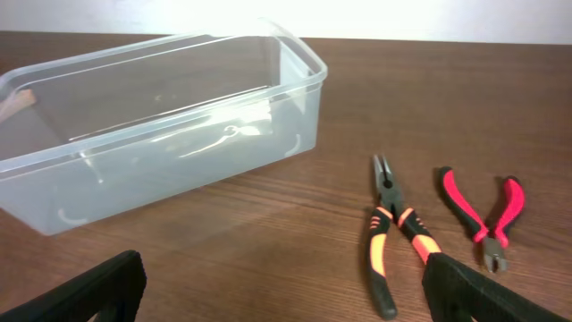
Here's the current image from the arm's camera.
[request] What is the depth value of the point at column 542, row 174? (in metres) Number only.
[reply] 0.292
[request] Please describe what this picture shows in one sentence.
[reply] A clear plastic bin and two hand tools, one with orange and black handles and one with red handles, rest on a brown wooden surface, with dark gripper fingers visible at the bottom edge.
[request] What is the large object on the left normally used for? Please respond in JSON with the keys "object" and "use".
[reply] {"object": "clear plastic bin", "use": "storing or holding items"}
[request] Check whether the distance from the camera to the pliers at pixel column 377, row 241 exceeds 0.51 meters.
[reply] No.
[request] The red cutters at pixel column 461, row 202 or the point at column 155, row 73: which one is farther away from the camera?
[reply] point at column 155, row 73
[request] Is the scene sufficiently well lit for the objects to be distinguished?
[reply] Yes, the lighting is adequate and the main objects are clearly visible.
